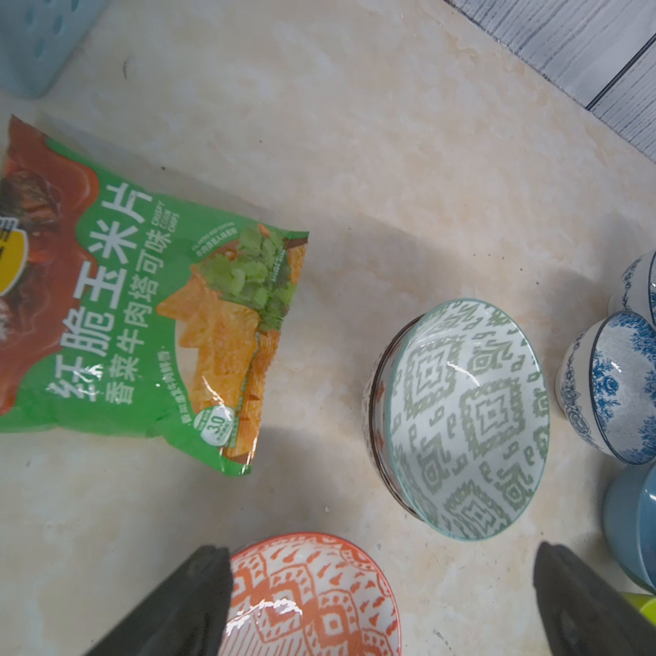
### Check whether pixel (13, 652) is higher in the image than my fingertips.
No.

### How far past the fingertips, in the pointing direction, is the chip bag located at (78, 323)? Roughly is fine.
Around 74 millimeters.

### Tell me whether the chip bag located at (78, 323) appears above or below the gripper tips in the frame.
Above.

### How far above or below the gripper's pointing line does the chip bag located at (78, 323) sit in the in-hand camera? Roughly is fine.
Up: 28 millimeters.

